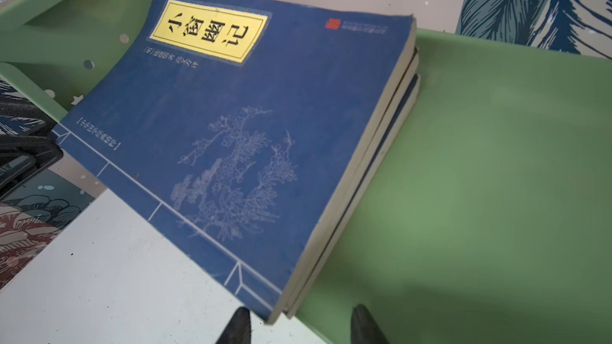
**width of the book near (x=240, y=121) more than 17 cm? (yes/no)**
no

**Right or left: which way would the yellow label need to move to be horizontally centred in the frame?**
right

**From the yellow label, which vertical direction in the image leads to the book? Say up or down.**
down

